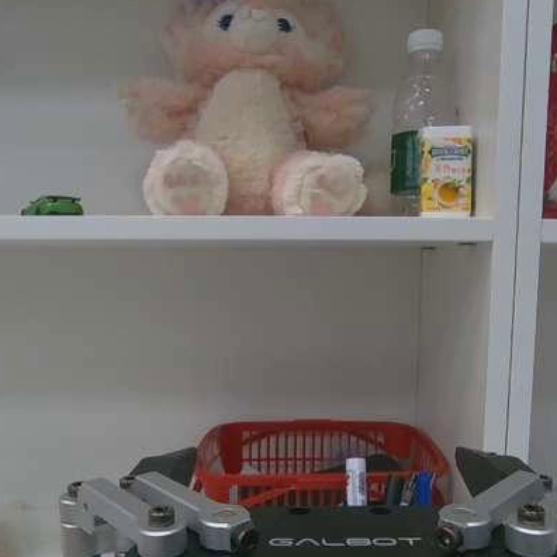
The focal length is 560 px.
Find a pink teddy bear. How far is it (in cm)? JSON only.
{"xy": [251, 111], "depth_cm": 53.2}
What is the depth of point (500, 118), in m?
0.423
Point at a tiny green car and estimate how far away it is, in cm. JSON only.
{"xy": [54, 204], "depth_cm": 48.9}
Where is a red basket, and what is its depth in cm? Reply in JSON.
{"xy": [251, 463], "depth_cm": 68.2}
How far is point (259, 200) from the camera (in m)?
0.529
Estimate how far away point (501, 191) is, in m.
0.430
